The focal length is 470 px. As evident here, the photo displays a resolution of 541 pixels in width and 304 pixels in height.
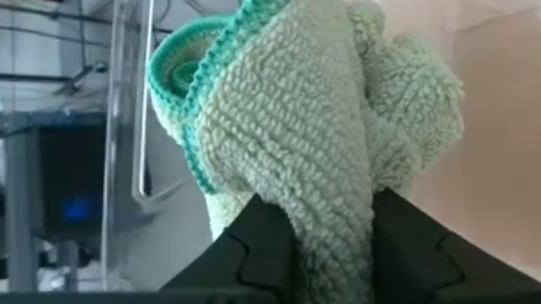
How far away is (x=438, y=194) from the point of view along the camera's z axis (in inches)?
7.07

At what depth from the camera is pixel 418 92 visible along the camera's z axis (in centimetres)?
9.2

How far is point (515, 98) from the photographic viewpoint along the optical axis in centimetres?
15.4

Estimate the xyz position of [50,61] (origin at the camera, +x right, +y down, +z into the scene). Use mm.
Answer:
(-1458, -600, 3093)

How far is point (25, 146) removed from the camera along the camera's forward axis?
6.600ft

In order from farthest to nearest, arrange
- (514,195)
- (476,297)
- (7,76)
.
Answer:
1. (7,76)
2. (514,195)
3. (476,297)

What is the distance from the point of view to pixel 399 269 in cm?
7.2

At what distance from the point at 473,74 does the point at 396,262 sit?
0.116 m

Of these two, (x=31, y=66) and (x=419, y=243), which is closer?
(x=419, y=243)

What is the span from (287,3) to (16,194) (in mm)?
2254

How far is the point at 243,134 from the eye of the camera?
0.081 meters

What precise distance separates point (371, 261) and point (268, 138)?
2.8cm

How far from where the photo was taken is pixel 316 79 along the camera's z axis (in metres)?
0.082

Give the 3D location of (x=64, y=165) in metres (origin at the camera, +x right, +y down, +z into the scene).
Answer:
(-0.892, 0.053, 2.063)

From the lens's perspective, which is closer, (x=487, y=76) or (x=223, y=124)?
(x=223, y=124)

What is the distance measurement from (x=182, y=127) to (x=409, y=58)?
48mm

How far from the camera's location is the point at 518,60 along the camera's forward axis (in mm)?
153

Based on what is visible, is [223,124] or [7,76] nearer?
[223,124]

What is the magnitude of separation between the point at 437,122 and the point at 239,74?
4.2 cm

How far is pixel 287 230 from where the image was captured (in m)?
0.077

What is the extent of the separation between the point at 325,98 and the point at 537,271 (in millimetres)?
116

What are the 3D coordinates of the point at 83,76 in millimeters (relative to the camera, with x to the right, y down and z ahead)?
(-1084, -442, 2721)

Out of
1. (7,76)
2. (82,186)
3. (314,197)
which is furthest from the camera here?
(7,76)
